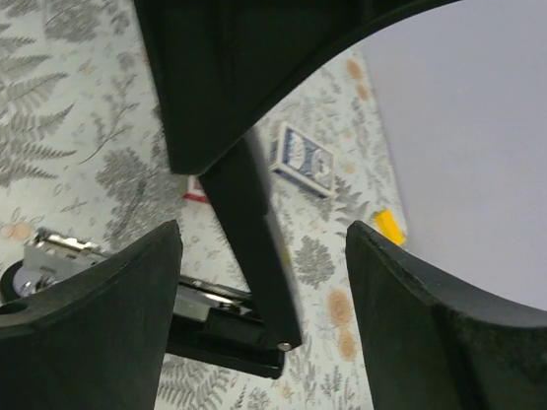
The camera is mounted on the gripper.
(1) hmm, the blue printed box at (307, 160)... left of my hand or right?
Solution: right
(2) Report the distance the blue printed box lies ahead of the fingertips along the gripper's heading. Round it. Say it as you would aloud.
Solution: twenty-six centimetres
